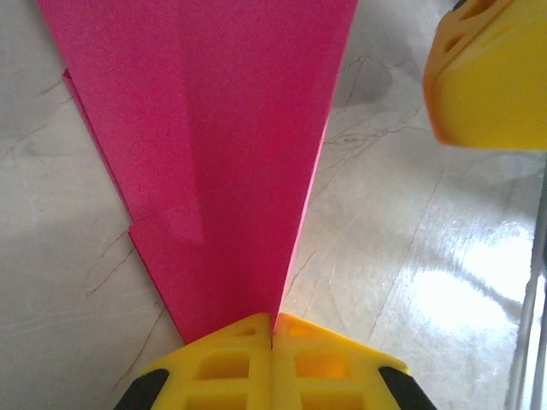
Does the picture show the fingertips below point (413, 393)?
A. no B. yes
A
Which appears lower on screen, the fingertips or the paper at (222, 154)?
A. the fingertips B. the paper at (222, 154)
A
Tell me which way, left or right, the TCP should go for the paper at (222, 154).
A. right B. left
B
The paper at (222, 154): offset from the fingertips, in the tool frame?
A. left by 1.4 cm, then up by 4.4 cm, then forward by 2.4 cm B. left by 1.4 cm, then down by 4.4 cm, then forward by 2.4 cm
A
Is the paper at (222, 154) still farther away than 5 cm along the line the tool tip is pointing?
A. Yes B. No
B
